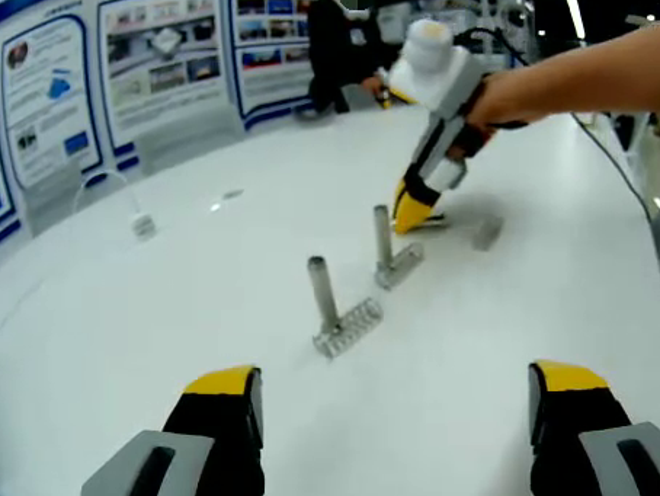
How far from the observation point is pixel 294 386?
17.9cm

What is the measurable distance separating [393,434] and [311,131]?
3.228ft

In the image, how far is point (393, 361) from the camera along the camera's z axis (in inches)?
7.18

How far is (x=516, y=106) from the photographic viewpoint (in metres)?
0.203

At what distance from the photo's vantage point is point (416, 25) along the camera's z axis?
0.632 ft

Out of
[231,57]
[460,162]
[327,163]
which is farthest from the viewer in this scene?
[231,57]

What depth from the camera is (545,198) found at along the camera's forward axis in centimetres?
32.7

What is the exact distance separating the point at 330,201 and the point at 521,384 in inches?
13.08

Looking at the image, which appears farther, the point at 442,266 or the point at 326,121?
the point at 326,121

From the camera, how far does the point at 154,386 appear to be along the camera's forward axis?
0.615 feet

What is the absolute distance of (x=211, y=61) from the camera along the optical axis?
1.816 metres

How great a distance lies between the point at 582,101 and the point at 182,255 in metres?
0.454

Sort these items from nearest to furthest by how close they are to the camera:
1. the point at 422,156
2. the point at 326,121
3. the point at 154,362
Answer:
the point at 154,362
the point at 422,156
the point at 326,121

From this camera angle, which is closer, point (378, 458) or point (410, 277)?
point (378, 458)

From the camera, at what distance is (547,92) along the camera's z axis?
0.602 ft

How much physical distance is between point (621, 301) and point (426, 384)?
0.174 meters

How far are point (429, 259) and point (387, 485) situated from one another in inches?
7.73

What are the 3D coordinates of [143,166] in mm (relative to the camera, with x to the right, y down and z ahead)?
(-648, -253, 883)

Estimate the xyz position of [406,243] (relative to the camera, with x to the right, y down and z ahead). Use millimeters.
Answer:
(75, -4, 296)

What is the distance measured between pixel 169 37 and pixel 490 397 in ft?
7.787

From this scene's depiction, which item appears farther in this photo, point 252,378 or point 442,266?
point 442,266

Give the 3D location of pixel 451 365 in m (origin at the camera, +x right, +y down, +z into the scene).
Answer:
(0.071, 0.074, 0.168)

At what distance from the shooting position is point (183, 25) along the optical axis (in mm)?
1550
